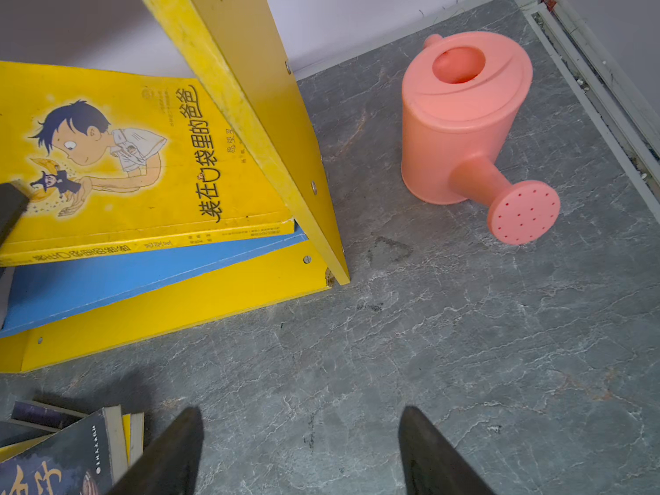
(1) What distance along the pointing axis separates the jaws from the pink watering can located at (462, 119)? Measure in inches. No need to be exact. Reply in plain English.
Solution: The forward offset of the pink watering can located at (462, 119) from the gripper's fingertips along the gripper's axis is 7 in.
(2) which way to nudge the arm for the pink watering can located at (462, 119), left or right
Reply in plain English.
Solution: For alignment with the pink watering can located at (462, 119), the direction of travel is right.
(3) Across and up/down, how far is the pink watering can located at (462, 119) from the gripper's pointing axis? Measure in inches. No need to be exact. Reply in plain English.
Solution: To line the gripper up with the pink watering can located at (462, 119) in its own frame, it should move 5 in to the right and 3 in up.
